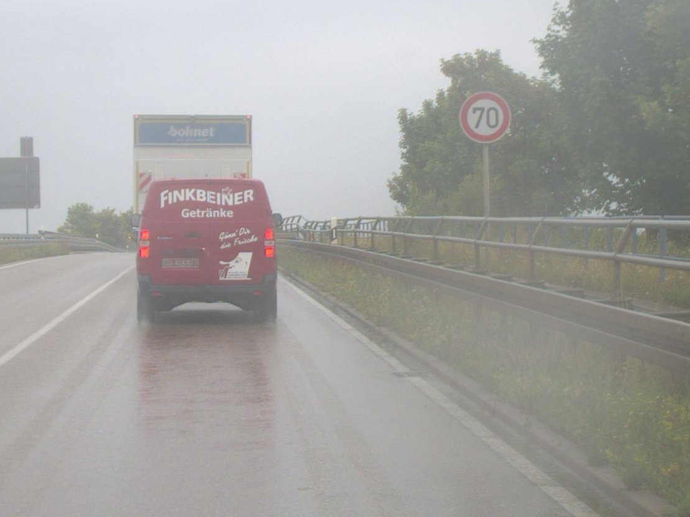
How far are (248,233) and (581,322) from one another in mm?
11262

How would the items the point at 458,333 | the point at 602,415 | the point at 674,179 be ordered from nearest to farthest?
the point at 602,415, the point at 458,333, the point at 674,179

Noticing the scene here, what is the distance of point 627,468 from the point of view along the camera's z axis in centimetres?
1161

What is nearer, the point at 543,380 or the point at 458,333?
the point at 543,380

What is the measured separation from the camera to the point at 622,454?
461 inches

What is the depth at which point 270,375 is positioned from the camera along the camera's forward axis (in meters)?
27.0

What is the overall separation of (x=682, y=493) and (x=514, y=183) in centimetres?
5128

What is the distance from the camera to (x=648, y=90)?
4159cm

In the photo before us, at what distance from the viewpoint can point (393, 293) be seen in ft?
94.5

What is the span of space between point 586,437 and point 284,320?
45.9 ft

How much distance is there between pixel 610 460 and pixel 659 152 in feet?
101

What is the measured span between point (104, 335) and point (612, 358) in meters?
10.2

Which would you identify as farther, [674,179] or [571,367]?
[674,179]

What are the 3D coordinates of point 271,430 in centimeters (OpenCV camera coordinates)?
(-93, 217, 2699)

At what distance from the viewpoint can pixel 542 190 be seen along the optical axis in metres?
60.7

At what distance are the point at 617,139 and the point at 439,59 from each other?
17.3m

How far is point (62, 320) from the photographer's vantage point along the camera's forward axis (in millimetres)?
27534

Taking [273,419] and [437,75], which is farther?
[273,419]

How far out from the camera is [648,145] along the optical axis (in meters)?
42.1

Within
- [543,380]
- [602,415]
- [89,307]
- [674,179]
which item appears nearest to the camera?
[602,415]

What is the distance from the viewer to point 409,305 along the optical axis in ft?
84.1

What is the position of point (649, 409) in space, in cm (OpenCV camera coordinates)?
(171, 84, 1203)

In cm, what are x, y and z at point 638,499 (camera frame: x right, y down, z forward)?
(147, 121, 1076)
